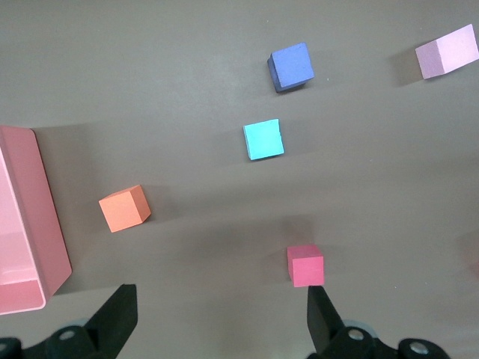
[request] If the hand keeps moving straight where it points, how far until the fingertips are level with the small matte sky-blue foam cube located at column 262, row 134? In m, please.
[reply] About 0.346 meters, forward only.
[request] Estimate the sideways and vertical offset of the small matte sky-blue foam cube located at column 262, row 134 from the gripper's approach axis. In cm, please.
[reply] You'd move 4.5 centimeters right and 11.4 centimeters up.
